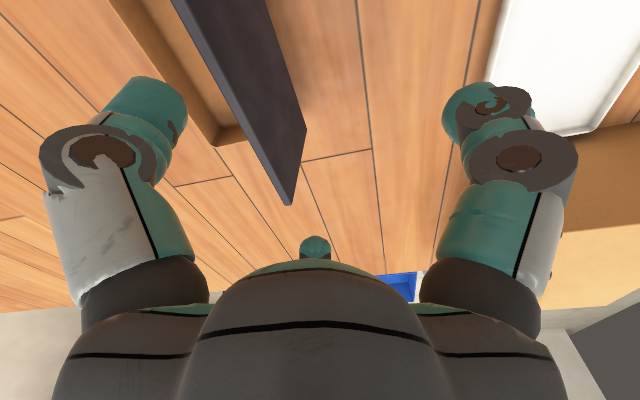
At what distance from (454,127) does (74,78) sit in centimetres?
43.2

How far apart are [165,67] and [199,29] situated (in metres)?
0.18

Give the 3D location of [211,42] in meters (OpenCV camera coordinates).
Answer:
(-0.057, -0.083, 0.130)

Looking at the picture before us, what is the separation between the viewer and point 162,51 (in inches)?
10.33

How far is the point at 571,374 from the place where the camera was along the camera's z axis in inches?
168.22

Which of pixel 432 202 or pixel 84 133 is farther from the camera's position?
pixel 432 202

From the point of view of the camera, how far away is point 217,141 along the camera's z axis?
13.03 inches

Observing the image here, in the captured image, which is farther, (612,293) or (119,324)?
(612,293)

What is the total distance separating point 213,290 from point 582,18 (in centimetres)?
97.8

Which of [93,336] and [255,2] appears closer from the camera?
[93,336]

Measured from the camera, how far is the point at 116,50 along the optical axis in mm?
283

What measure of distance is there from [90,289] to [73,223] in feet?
0.05

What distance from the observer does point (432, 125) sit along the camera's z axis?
356 millimetres

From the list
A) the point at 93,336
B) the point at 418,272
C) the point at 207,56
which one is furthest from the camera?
the point at 418,272

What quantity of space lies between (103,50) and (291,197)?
0.28m

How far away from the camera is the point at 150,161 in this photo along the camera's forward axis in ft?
0.23

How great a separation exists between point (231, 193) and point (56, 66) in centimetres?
26.9

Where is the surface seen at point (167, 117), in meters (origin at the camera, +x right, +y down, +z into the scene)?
(-0.052, -0.028, 0.085)

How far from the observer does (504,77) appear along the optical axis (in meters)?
0.30

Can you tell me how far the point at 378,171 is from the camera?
423mm

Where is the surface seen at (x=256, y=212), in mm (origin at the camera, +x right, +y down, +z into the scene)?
(-130, 26, 509)

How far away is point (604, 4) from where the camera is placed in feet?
0.81

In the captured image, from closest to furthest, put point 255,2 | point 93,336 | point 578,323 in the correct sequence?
point 93,336 < point 255,2 < point 578,323
